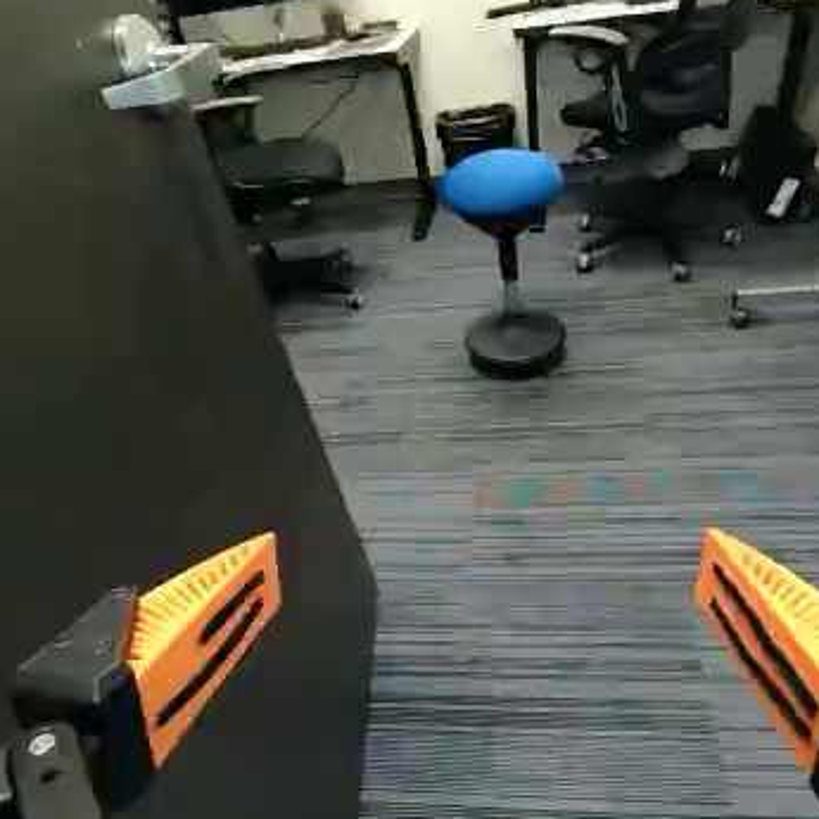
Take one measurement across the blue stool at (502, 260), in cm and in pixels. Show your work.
Real size ≈ 61.3 cm
Edges: (501, 150), (505, 376)
Size in the image = √((505 - 501)² + (376 - 150)²) = 226 px
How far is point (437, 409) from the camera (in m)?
1.679
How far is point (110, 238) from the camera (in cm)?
44.0
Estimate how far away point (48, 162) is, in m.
0.382
